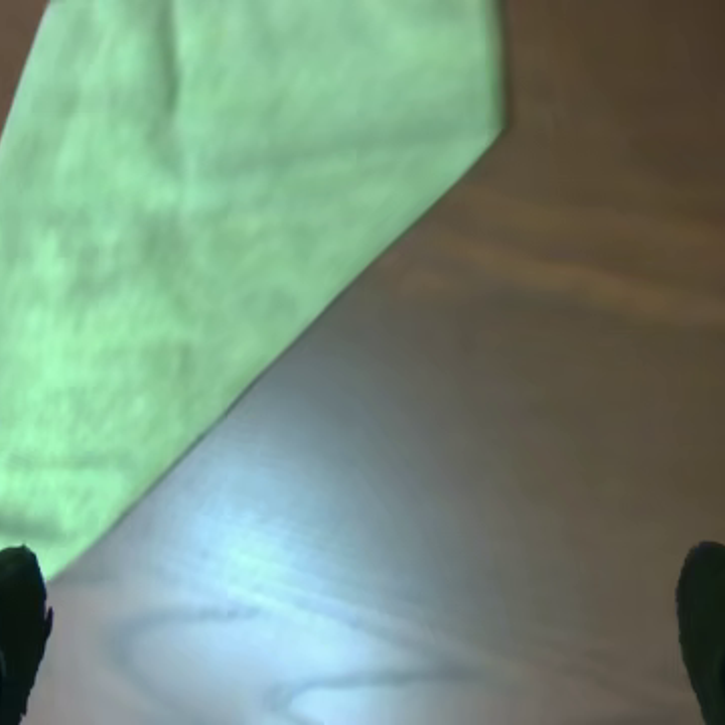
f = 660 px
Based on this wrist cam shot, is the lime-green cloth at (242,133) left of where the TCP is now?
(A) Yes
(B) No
(A)
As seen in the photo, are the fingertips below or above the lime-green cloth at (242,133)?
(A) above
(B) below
(B)
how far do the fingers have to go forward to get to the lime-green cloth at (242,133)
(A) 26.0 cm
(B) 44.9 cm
(A)
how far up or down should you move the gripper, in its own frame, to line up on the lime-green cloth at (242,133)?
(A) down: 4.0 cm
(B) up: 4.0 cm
(B)
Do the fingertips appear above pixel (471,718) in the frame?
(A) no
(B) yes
(B)
